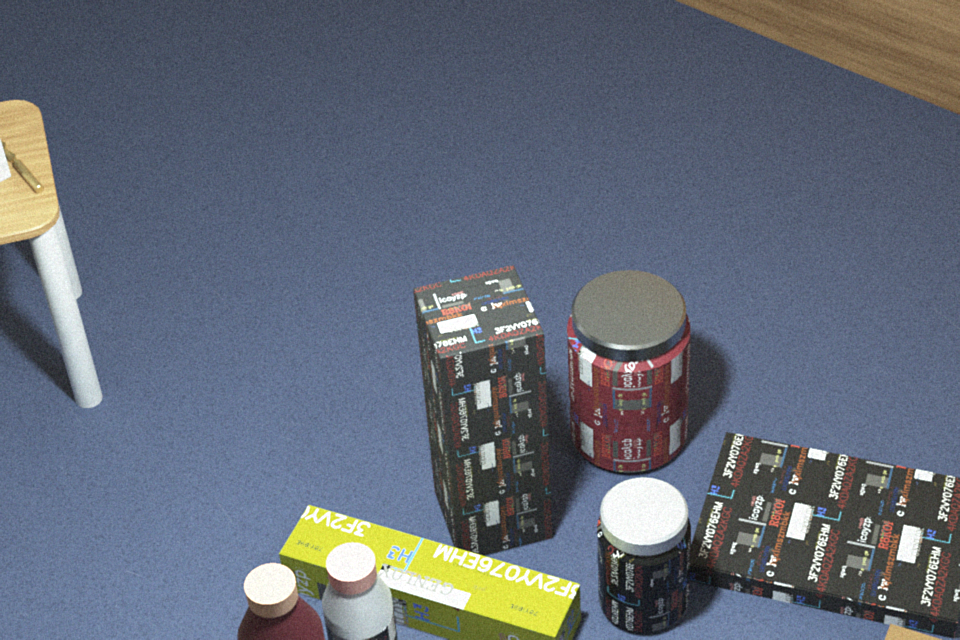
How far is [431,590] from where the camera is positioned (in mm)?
1274

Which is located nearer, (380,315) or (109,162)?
(380,315)

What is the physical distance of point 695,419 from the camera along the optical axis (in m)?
1.425

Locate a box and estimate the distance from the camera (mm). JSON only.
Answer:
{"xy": [438, 582], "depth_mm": 1279}

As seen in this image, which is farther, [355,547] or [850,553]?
[850,553]

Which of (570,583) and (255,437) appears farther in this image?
(255,437)

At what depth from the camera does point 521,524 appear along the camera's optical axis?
133.2 cm

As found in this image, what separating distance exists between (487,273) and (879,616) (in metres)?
0.345

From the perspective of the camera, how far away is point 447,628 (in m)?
1.286

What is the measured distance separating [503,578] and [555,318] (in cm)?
29.1

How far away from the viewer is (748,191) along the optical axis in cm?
160.4

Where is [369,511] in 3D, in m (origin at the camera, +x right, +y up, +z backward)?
(-0.079, -0.136, -1.378)

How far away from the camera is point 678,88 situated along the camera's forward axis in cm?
170.8

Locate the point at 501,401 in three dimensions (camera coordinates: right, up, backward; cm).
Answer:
(1.4, -5.2, -124.3)

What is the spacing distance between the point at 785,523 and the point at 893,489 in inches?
3.23

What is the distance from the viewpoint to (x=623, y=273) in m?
1.353

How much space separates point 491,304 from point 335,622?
222mm

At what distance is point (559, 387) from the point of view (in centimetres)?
145.6
